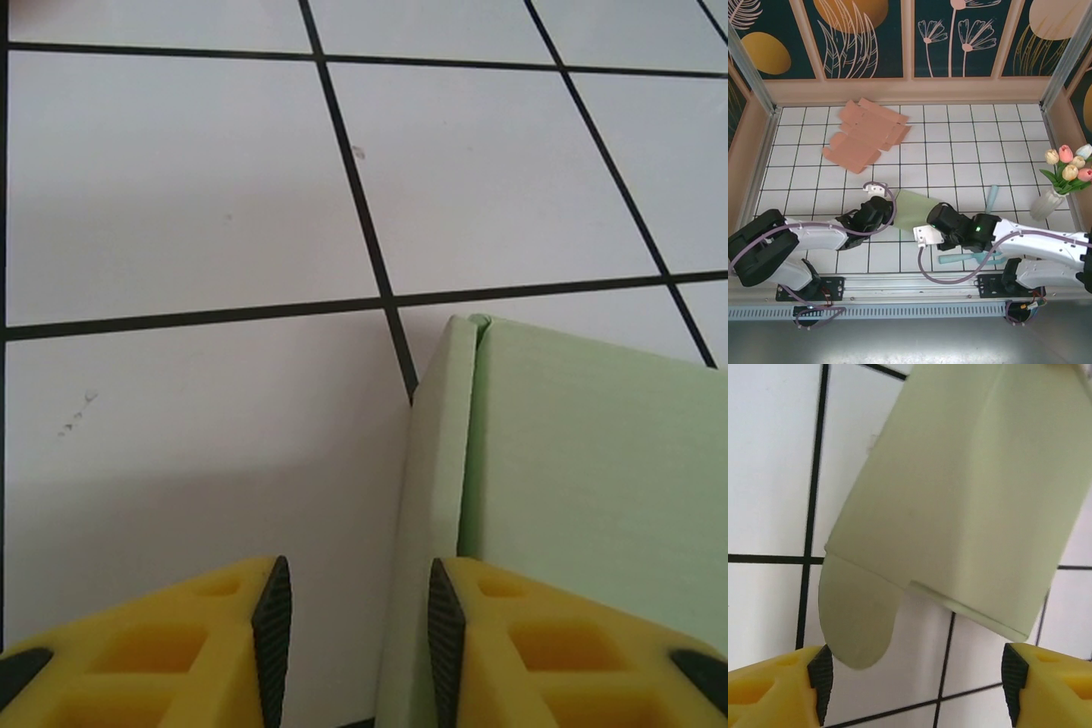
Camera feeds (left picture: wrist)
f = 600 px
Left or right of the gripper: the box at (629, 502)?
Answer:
Right.
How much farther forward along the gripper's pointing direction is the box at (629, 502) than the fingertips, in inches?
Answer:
Approx. 0.8 inches.
